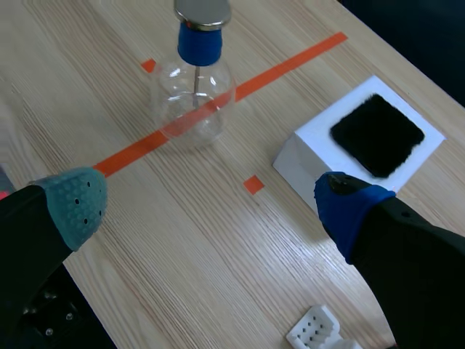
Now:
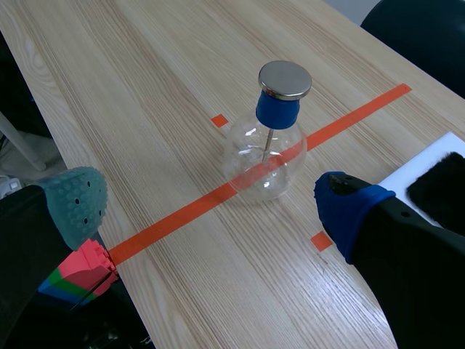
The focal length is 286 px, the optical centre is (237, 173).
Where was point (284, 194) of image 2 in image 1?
[217, 140]
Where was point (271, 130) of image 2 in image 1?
[197, 69]
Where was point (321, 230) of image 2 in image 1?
[254, 175]
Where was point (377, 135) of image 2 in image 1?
[312, 82]
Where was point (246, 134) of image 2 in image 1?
[171, 74]
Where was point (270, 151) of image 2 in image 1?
[199, 93]
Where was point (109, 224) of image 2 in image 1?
[26, 177]
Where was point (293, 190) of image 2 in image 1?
[228, 137]
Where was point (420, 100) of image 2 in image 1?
[354, 49]
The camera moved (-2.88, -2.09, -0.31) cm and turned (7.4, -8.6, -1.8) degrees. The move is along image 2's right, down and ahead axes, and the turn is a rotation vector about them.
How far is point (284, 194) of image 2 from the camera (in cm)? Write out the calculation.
Same point in image 1: (217, 140)
Lens distortion: small
Corrected for the turn = (217, 140) rotated by (-7.4, 8.6, 1.8) degrees = (261, 177)
Shift in x = 261 - 284 = -23 px
Pixels from centre = 261 - 237 = 24 px
Depth = (focal length * move right - pixels from centre * move ahead) / shift = (286 * (-2.88) - 24 * (-0.31)) / (-23) = (-823.68 - (-7.44)) / (-23) = -816.24 / (-23) = 35.5 cm
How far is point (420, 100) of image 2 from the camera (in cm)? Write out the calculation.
Same point in image 1: (354, 49)
Lens distortion: small
Corrected for the turn = (354, 49) rotated by (-7.4, 8.6, 1.8) degrees = (404, 88)
Shift in x = 404 - 420 = -16 px
Pixels from centre = 404 - 237 = 167 px
Depth = (focal length * move right - pixels from centre * move ahead) / shift = (286 * (-2.88) - 167 * (-0.31)) / (-16) = (-823.68 - (-51.77)) / (-16) = -771.91 / (-16) = 48.2 cm
